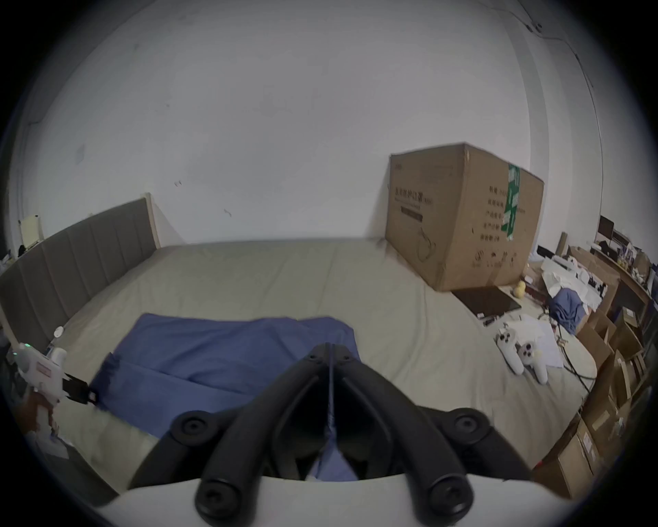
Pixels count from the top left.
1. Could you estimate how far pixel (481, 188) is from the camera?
44.3 cm
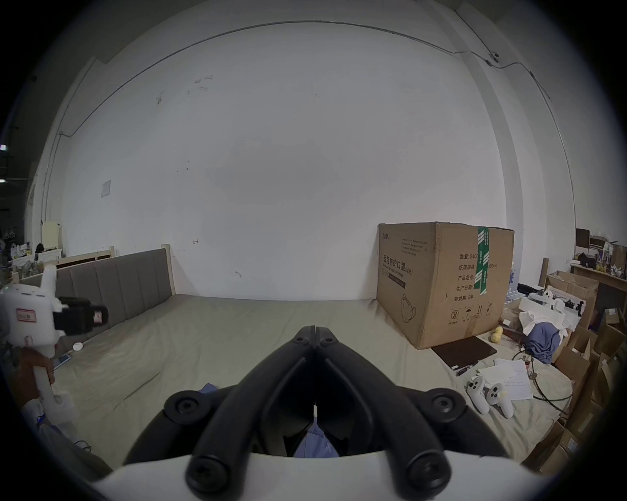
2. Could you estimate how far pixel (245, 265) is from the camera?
116.4 cm
